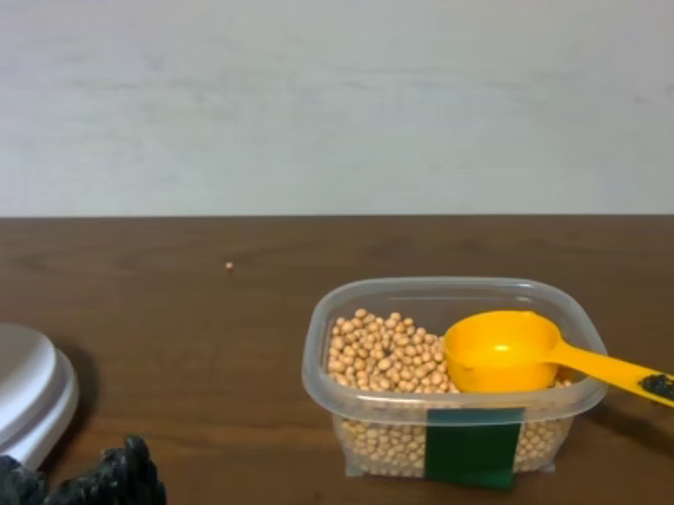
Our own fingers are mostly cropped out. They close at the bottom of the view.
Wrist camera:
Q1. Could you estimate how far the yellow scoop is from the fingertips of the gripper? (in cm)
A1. About 22 cm straight-line.

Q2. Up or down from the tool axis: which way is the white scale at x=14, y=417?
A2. The gripper should go down.

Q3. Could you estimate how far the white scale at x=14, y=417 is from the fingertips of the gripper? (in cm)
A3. About 29 cm straight-line.

